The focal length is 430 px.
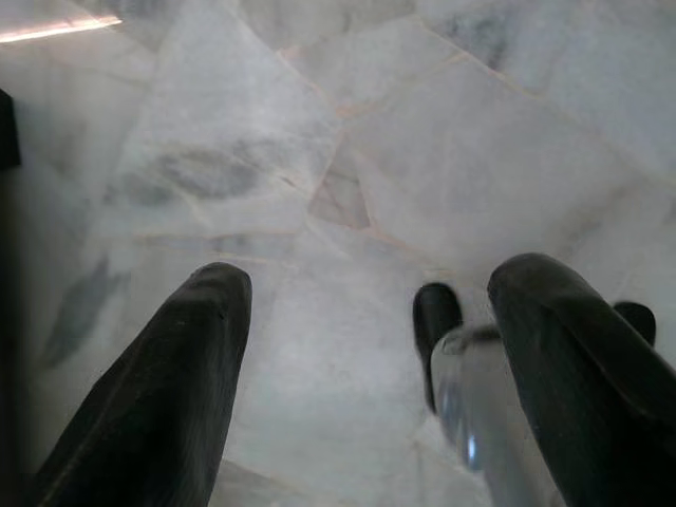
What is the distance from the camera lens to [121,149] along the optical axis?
2.289 feet

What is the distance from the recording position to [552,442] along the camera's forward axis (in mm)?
73

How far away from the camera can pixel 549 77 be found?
596 mm

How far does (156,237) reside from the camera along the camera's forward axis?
2.279 feet

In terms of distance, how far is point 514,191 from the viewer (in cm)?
60.7

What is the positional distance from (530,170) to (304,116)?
33.5 cm

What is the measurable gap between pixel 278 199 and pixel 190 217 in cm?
14.8

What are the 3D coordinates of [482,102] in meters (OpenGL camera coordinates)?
(0.199, 0.212, -0.608)

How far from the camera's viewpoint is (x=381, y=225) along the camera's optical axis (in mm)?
632

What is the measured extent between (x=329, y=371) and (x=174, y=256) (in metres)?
0.304

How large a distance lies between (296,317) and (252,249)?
12.4cm

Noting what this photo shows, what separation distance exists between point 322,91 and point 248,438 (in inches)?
21.22

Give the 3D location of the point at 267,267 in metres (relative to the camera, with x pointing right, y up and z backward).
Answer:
(-0.113, -0.023, -0.662)

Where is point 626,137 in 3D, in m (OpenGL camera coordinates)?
(0.391, 0.157, -0.587)

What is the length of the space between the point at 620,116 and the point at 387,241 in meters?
0.362

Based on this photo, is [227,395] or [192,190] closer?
[227,395]

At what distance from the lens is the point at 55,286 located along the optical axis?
0.767 metres

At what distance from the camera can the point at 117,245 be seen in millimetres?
717

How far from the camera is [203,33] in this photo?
0.657 m

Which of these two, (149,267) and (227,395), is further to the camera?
(149,267)

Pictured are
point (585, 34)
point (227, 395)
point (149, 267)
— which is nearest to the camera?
point (227, 395)

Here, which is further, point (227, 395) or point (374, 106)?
point (374, 106)

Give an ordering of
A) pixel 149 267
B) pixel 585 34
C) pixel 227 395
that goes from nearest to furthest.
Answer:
pixel 227 395
pixel 585 34
pixel 149 267
